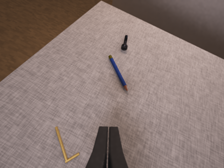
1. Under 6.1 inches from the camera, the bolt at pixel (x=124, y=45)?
no
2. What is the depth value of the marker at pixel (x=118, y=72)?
13 inches
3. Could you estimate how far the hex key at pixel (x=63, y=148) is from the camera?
9 inches
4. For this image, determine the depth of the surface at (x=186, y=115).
12 inches
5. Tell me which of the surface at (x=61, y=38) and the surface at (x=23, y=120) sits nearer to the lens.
the surface at (x=23, y=120)
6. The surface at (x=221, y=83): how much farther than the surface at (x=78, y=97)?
5 inches
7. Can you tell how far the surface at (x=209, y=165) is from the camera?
10 inches
